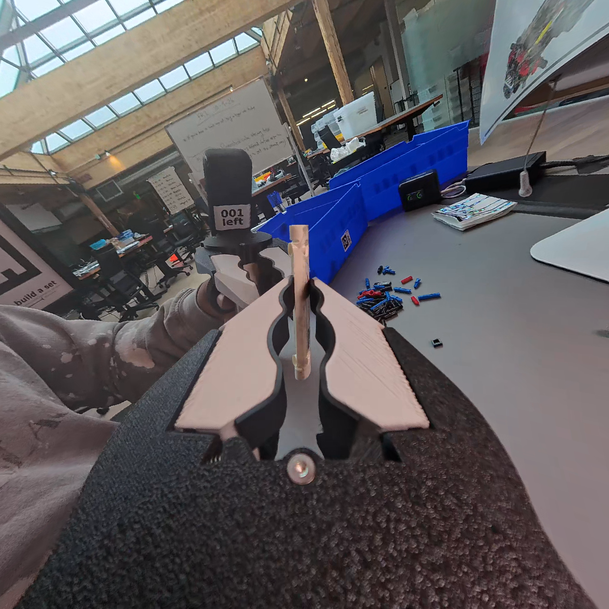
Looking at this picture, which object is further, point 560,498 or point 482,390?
point 482,390

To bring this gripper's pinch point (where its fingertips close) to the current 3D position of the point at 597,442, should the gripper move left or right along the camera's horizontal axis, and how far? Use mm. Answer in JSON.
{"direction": "right", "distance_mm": 165}

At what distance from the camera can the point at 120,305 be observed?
10.504 feet

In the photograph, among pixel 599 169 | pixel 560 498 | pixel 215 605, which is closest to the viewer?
pixel 215 605

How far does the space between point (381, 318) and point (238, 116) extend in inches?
98.07

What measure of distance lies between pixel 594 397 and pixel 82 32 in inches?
298.25

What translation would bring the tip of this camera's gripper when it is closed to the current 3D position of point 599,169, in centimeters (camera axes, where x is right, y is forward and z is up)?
(42.7, 21.7, 18.1)

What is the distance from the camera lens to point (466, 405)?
0.225 feet

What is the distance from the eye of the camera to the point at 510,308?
0.242 m

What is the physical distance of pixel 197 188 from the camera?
2240 mm

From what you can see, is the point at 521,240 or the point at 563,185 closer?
the point at 521,240

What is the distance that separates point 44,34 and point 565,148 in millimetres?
7399

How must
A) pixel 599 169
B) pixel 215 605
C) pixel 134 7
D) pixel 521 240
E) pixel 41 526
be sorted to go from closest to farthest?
pixel 215 605 < pixel 41 526 < pixel 521 240 < pixel 599 169 < pixel 134 7

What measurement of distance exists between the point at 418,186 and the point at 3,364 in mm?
678

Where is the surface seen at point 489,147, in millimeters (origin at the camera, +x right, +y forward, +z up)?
(2243, 3102, 1901)

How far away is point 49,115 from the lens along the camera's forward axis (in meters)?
4.107

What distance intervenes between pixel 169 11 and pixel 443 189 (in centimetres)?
593.1

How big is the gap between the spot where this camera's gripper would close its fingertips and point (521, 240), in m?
0.322

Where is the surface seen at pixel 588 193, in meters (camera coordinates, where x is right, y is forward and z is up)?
(0.370, 0.332, 0.144)

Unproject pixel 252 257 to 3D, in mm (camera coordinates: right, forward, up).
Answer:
(-54, 265, 49)

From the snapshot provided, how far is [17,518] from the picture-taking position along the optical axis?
186 mm

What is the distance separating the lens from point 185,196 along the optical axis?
223.4cm

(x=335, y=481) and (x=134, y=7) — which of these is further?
(x=134, y=7)

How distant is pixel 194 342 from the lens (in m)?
0.367

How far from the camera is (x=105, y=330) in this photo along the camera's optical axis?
0.389 metres

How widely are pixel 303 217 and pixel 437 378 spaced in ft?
2.086

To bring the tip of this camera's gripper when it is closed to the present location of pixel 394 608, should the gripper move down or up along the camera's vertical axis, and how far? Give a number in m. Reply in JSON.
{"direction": "down", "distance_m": 0.058}
